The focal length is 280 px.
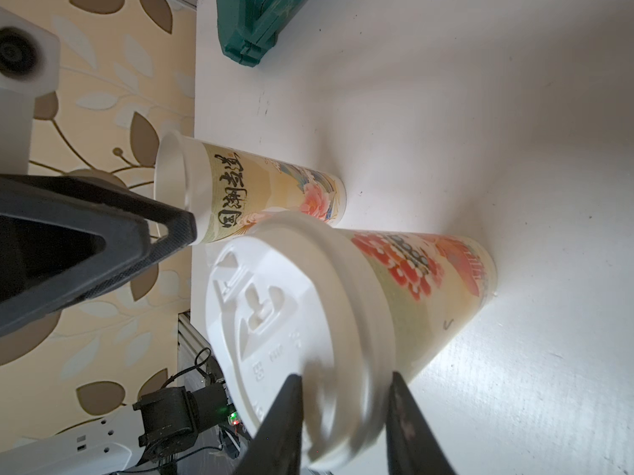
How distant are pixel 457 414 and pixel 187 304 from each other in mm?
756

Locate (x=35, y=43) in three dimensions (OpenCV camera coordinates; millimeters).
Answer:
(-156, -101, 168)

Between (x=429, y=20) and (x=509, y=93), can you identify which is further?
(x=429, y=20)

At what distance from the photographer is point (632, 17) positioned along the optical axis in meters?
0.145

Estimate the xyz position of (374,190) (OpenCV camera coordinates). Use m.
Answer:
(0.060, -0.046, 0.287)

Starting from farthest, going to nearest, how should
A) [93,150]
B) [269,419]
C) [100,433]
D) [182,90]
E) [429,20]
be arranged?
1. [182,90]
2. [93,150]
3. [100,433]
4. [429,20]
5. [269,419]

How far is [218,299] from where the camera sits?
4.85 inches

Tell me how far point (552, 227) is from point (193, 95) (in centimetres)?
80.0

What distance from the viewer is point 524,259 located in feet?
0.627

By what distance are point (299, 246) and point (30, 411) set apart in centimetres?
88.6

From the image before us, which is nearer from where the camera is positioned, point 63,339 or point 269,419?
point 269,419

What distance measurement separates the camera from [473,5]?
209 mm

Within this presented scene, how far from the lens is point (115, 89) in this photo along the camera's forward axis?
2.102ft

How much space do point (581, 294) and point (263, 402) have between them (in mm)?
199

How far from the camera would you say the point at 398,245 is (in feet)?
0.422

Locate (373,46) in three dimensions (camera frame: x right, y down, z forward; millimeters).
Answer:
(59, -184, 282)

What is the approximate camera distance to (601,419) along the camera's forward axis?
165 mm

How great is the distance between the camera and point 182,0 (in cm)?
67.9

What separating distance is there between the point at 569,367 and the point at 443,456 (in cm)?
18.0

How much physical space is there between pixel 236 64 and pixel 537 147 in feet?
1.633

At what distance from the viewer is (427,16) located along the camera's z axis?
0.238m

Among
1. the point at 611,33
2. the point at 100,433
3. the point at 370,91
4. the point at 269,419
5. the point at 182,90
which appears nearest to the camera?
the point at 269,419
